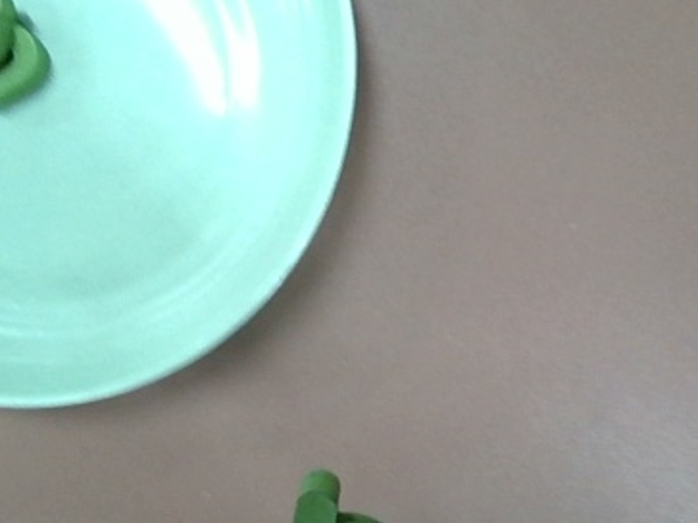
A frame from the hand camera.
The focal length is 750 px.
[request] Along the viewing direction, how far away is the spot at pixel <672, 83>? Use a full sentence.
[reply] The z-distance from the camera to the spot at pixel <672, 83> is 0.241 m.
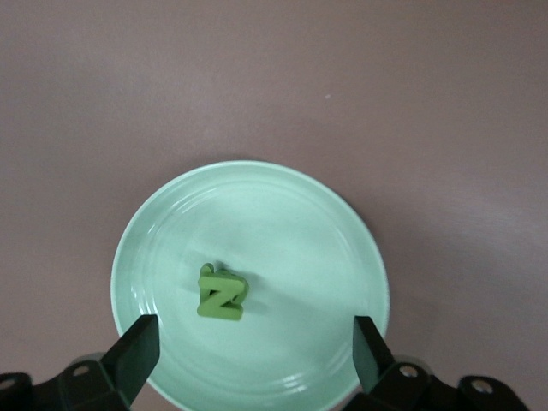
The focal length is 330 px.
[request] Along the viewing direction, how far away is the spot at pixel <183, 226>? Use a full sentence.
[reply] The z-distance from the camera to the spot at pixel <183, 226> is 0.255 m.
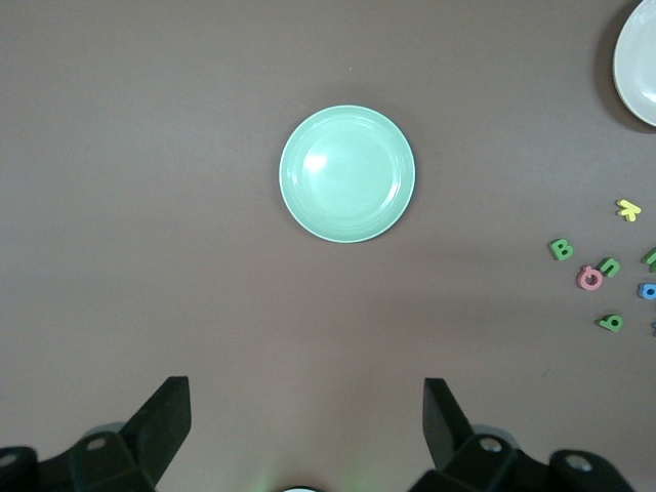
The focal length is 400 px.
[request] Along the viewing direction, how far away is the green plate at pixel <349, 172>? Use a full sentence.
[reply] The z-distance from the camera to the green plate at pixel <349, 172> is 0.606 m.
